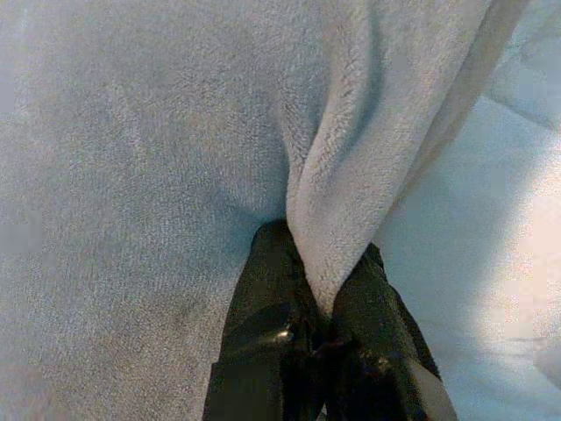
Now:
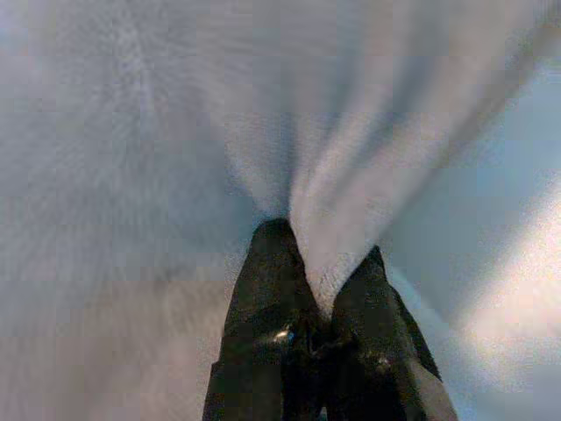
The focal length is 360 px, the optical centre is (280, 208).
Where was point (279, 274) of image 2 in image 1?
on the gripper
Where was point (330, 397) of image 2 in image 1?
on the gripper
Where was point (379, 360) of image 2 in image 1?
on the gripper
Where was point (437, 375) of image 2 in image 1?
on the gripper
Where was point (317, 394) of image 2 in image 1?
on the gripper
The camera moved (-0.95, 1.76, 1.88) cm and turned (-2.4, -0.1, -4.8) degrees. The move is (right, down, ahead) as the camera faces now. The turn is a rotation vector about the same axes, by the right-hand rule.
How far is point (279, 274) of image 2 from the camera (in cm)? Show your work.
In image 1: it moves with the camera, so can't triangulate
Estimated depth ≈ 6.5 cm
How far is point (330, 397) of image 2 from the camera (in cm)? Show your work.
In image 1: it moves with the camera, so can't triangulate
Estimated depth ≈ 6.3 cm
